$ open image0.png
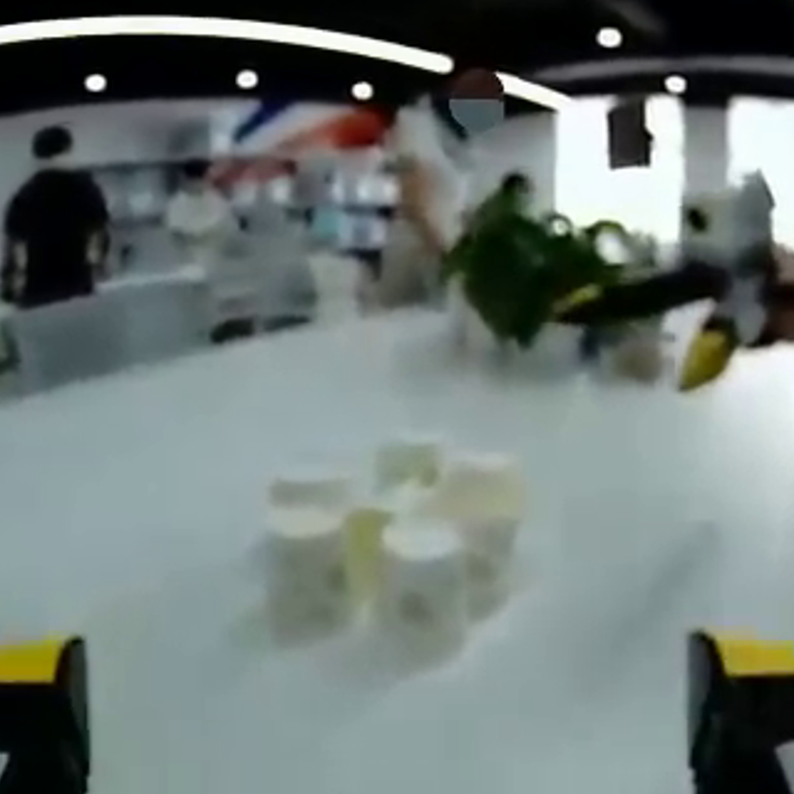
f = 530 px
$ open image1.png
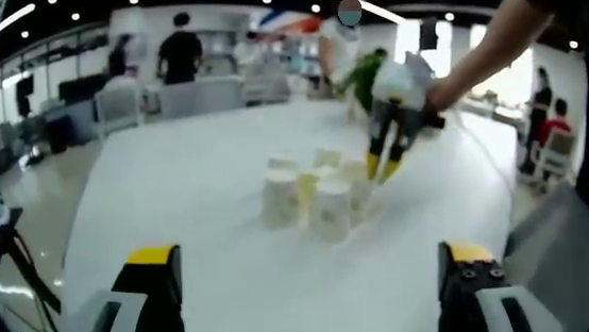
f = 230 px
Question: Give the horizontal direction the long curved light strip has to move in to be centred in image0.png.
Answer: Right

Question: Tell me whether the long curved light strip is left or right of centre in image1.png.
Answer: Right

